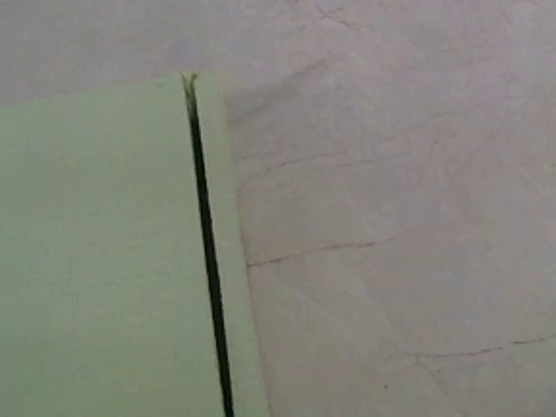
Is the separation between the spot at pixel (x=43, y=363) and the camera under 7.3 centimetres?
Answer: No
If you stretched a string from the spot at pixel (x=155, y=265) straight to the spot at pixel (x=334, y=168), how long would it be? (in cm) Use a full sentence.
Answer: From the spot at pixel (x=155, y=265) to the spot at pixel (x=334, y=168) it is 7.7 centimetres.
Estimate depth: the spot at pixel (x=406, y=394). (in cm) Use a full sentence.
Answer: Along the camera's viewing axis, the spot at pixel (x=406, y=394) is 17.1 centimetres out.
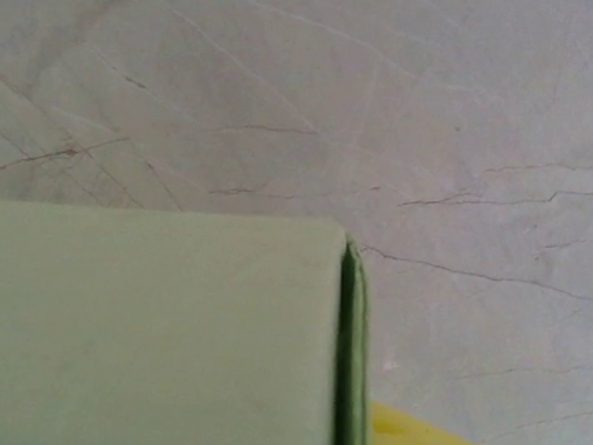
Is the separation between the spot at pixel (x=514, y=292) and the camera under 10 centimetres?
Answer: No
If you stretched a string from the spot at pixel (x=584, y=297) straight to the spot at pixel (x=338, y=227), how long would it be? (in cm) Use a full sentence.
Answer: From the spot at pixel (x=584, y=297) to the spot at pixel (x=338, y=227) it is 9.0 centimetres.
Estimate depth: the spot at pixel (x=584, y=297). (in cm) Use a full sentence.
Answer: Along the camera's viewing axis, the spot at pixel (x=584, y=297) is 17.3 centimetres out.
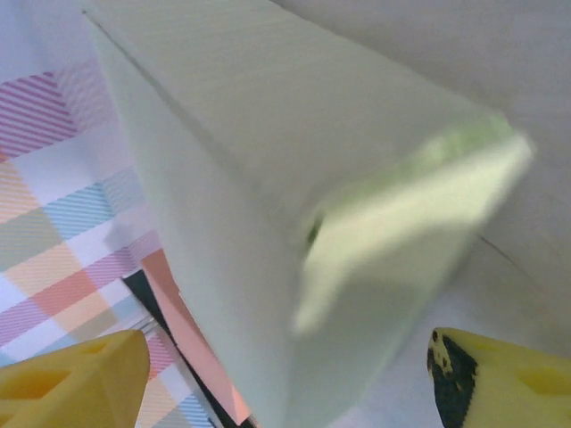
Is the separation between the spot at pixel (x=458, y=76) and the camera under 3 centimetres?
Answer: No
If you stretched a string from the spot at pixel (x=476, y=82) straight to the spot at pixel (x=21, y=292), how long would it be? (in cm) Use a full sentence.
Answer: From the spot at pixel (x=476, y=82) to the spot at pixel (x=21, y=292) it is 67.4 centimetres.
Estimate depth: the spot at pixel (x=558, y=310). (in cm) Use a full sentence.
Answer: Along the camera's viewing axis, the spot at pixel (x=558, y=310) is 7.7 centimetres out.
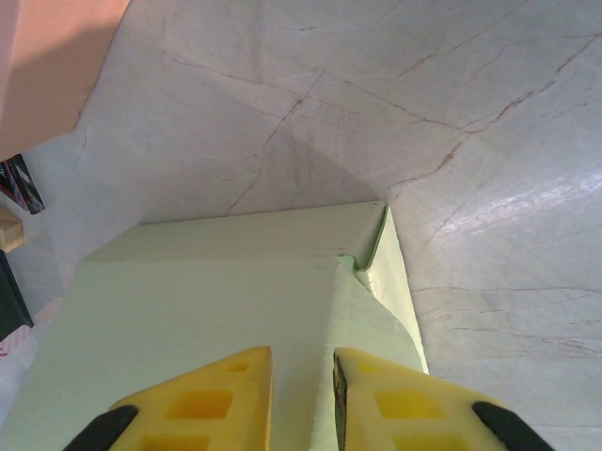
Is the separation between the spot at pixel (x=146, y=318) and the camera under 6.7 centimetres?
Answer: No
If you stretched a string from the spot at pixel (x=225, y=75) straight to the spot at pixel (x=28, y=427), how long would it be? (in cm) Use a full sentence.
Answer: From the spot at pixel (x=225, y=75) to the spot at pixel (x=28, y=427) it is 15.8 centimetres.
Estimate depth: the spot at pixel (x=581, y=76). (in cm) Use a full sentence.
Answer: Along the camera's viewing axis, the spot at pixel (x=581, y=76) is 9.5 centimetres out.
